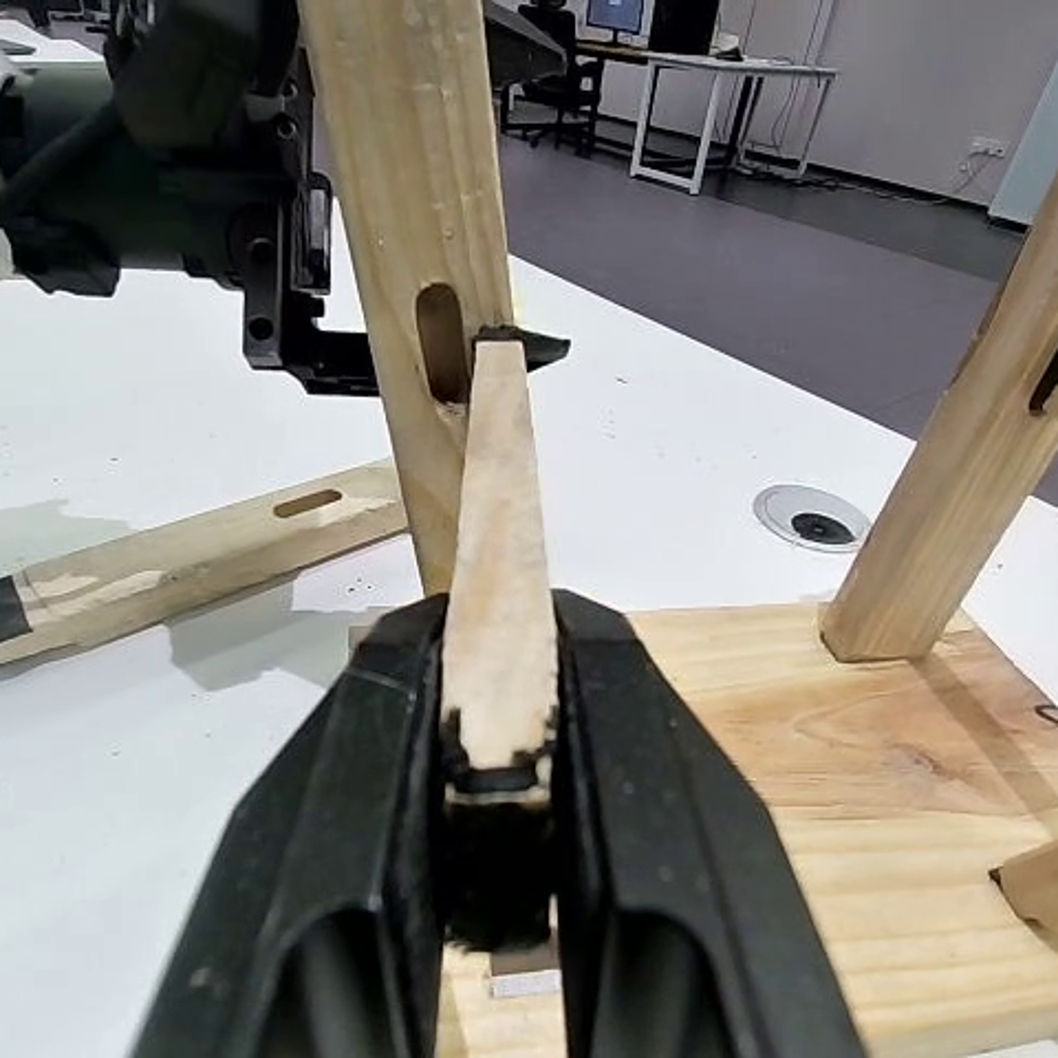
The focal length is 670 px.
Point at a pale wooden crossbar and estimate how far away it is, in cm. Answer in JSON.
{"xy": [499, 532], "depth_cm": 9.2}
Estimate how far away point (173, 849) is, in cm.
18.9
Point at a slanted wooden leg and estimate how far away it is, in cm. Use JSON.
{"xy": [413, 199], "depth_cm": 14.2}
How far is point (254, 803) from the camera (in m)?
0.06
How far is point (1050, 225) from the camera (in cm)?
18.1
